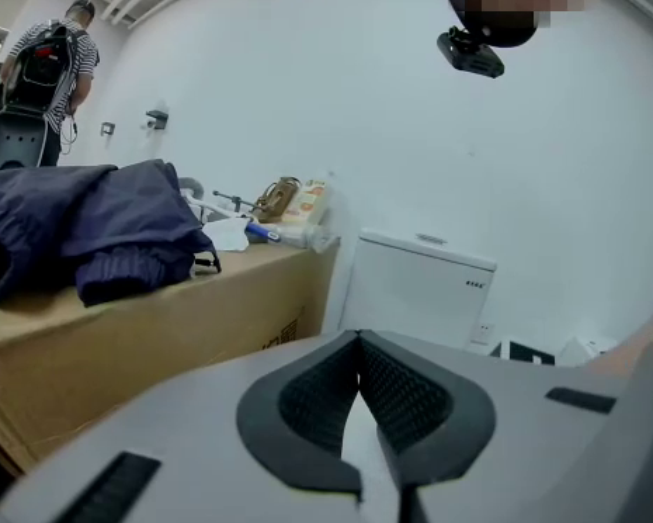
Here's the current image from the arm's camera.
For this image, determine the depth of the point at (339, 155).
A) 149.9cm
B) 102.8cm
C) 70.5cm
Answer: C) 70.5cm
How far do you reckon the point at (339, 155) is from the point at (211, 311)?
A) 36.7cm
B) 11.3cm
C) 20.4cm
D) 65.9cm
Answer: D) 65.9cm
i need the depth for the point at (417, 45)
A) 24.6cm
B) 51.2cm
Answer: B) 51.2cm
